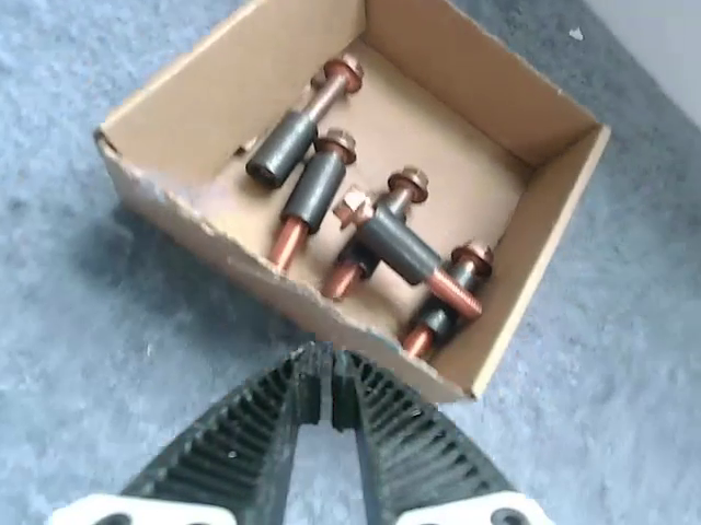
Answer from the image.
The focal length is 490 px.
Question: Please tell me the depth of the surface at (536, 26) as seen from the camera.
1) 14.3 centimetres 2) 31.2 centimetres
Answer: 2

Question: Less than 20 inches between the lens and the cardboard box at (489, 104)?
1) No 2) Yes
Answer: 2

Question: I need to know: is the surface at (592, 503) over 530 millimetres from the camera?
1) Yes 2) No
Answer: 2

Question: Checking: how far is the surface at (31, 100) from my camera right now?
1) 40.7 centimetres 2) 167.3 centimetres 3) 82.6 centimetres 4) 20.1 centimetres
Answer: 4

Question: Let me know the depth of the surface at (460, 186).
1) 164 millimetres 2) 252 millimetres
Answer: 2

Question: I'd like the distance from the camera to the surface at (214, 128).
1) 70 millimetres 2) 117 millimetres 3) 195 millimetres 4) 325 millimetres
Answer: 3

